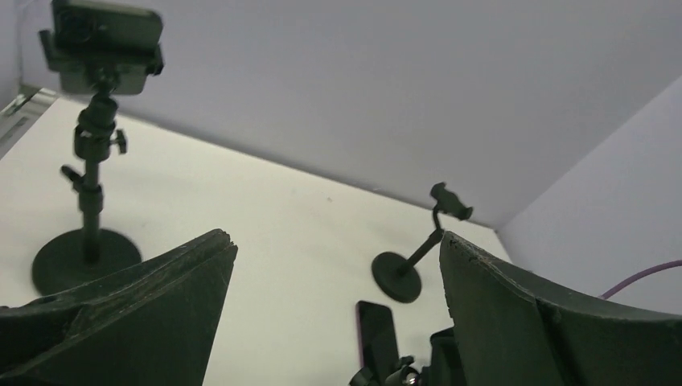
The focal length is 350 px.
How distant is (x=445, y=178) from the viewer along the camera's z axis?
89.6 cm

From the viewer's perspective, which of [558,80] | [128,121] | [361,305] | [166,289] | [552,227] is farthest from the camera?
[552,227]

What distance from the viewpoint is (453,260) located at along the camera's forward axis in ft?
0.413

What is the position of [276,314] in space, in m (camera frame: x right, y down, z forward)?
(-0.103, 0.175, 0.517)

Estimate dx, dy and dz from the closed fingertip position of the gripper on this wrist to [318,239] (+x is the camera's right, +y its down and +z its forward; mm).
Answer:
(-47, 65, 522)

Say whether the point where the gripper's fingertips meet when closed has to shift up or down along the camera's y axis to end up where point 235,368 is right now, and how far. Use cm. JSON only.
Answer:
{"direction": "down", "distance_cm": 20.0}

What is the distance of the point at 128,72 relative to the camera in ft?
1.026

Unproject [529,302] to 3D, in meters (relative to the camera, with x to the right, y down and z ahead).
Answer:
(0.040, 0.023, 0.075)

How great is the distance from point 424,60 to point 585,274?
64.6 cm

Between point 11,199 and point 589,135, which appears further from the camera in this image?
point 589,135

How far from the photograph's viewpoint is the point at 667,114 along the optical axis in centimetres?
77.5

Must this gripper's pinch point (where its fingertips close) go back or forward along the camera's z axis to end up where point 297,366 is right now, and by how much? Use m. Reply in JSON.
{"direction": "forward", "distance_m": 0.329}

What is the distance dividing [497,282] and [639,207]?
926 millimetres

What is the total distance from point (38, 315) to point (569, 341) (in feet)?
0.296

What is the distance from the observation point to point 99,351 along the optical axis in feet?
0.230

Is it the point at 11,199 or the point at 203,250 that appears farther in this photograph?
the point at 11,199

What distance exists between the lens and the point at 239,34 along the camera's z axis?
593mm

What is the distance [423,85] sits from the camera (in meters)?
0.706

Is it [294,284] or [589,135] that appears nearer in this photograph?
[294,284]

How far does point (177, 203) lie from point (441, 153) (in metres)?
0.582

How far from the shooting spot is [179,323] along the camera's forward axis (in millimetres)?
102

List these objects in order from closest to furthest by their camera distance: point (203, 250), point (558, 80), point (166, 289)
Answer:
point (166, 289)
point (203, 250)
point (558, 80)

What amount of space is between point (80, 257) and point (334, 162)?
0.515 metres

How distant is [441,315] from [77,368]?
0.696 m

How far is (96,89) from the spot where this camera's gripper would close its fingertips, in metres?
0.275

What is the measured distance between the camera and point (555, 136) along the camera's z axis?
0.847m

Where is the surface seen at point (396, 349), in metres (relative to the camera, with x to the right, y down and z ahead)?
(0.082, 0.249, 0.568)
